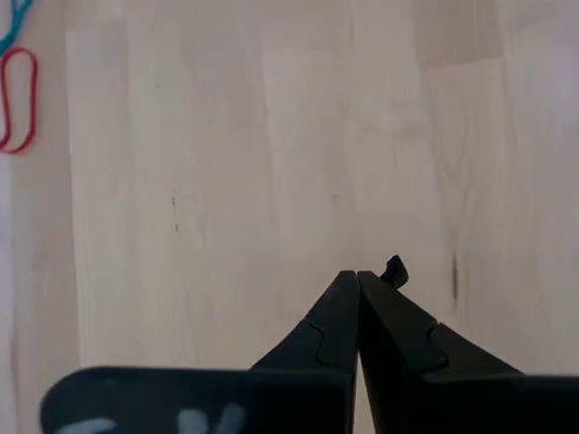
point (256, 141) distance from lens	0.244 m
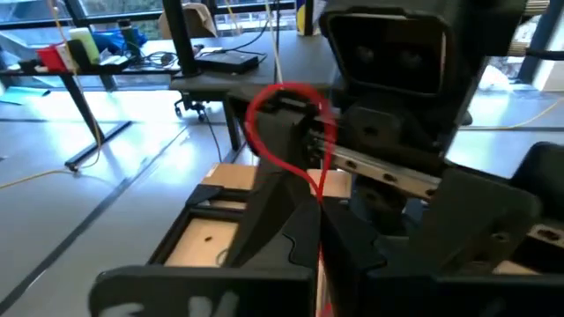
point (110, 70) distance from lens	1.711 m
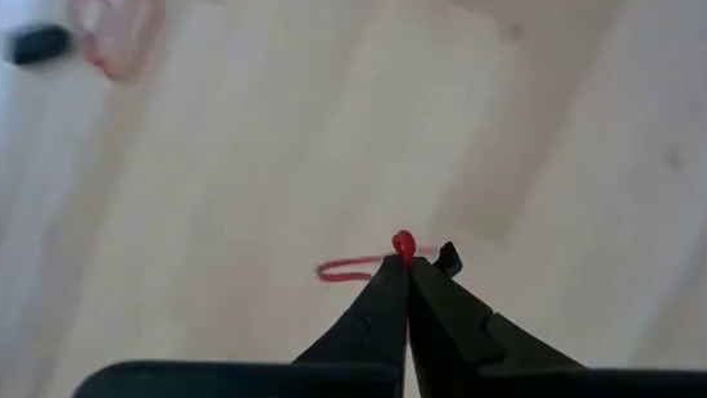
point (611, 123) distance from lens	0.248 m
